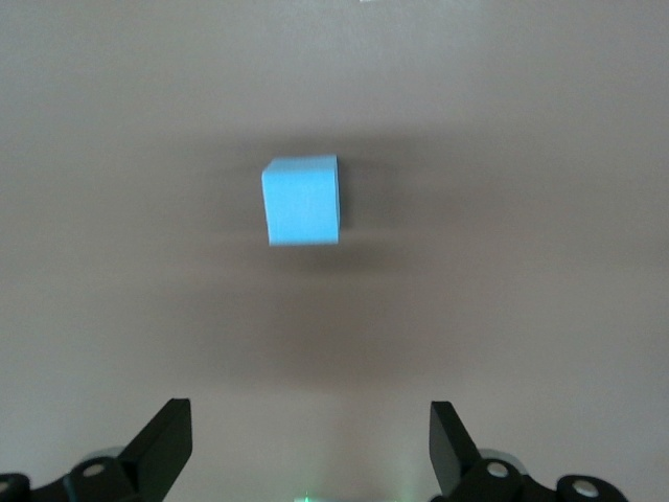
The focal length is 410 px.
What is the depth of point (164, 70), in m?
0.342
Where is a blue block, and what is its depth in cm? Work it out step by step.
Pixel: (300, 187)
Endpoints: (265, 203), (338, 198)
Apparent span = √((338 - 265)² + (203 - 198)²) = 73 px
Physical span ≈ 6.1 cm
Depth = focal length × physical span / apparent span = 410 × 6.1 / 73 = 34.3 cm
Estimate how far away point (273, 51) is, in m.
0.334
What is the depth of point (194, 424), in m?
0.523
